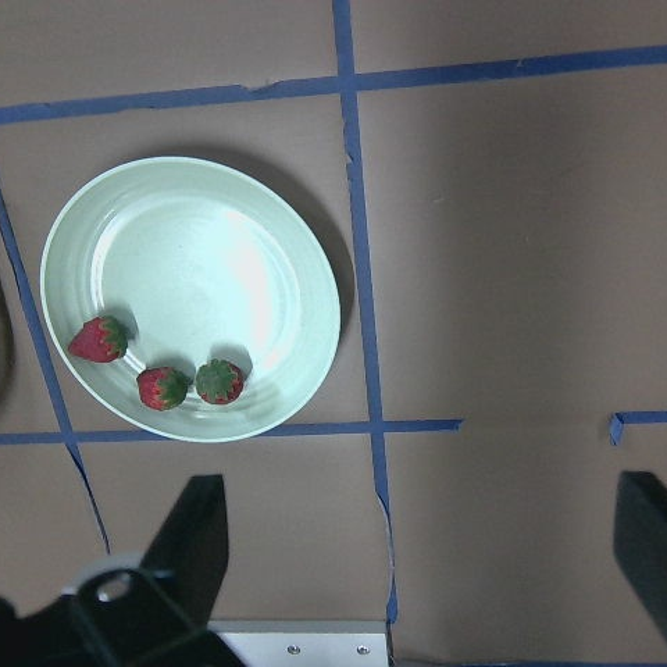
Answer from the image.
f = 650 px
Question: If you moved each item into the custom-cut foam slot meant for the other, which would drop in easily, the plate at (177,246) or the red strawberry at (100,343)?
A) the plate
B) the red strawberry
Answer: B) the red strawberry

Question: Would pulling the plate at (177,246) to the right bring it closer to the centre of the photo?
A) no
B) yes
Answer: B) yes

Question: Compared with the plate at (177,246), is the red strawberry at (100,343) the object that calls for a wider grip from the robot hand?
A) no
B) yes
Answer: A) no

